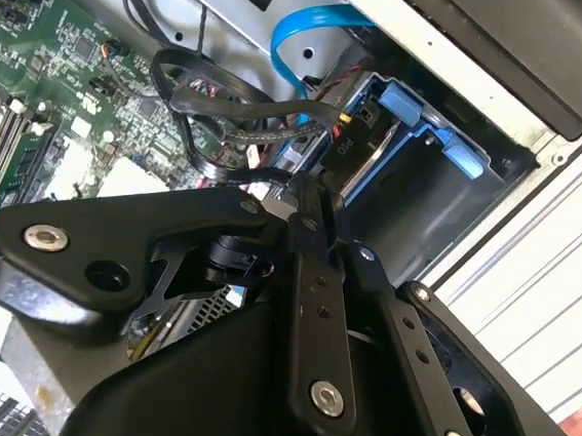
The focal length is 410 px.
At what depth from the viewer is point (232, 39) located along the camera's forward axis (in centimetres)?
29.0

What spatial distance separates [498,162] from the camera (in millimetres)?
158

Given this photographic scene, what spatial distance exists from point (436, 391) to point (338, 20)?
12.1cm

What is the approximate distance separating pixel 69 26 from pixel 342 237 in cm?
28.0

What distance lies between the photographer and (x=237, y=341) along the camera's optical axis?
79mm

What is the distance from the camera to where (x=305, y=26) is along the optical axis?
144 mm

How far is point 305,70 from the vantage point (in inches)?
8.16

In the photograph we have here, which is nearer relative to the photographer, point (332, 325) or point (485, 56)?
point (332, 325)

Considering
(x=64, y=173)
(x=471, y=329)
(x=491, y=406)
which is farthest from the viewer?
(x=471, y=329)

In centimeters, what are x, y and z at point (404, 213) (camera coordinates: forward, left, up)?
(23.1, -6.5, 0.2)

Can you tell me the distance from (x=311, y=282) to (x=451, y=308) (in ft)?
0.974

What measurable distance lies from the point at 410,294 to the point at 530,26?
3.77 inches

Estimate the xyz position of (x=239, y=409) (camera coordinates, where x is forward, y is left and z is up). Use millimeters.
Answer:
(66, 8, -31)

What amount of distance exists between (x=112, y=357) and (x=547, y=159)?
149 mm

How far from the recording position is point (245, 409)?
6.6 centimetres

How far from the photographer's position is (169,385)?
0.064 meters

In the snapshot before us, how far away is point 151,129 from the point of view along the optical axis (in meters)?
0.309

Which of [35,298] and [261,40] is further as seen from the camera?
[261,40]

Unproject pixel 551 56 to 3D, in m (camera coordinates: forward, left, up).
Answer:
(0.130, -0.086, 0.053)

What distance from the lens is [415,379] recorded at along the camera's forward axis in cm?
7.5

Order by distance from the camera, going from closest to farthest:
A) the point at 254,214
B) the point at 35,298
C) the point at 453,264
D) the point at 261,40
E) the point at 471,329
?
the point at 35,298, the point at 254,214, the point at 453,264, the point at 261,40, the point at 471,329

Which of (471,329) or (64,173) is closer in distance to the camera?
(64,173)

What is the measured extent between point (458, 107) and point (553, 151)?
0.037 m
